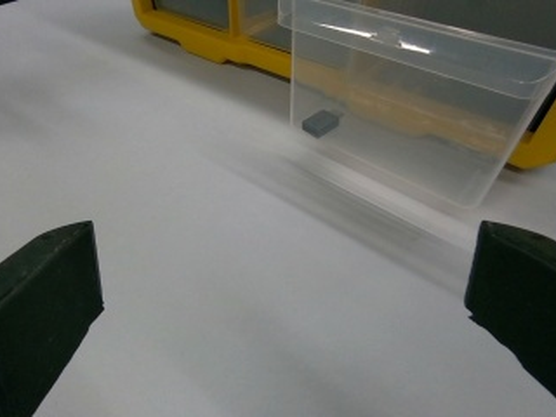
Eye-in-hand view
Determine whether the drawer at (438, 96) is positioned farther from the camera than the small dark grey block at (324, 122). No
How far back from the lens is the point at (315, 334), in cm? Approximately 17 centimetres
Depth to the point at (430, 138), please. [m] Approximately 0.18 metres
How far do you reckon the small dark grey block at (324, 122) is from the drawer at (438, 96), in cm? Approximately 6 centimetres
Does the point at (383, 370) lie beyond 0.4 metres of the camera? No
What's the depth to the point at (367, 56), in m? Approximately 0.18 metres
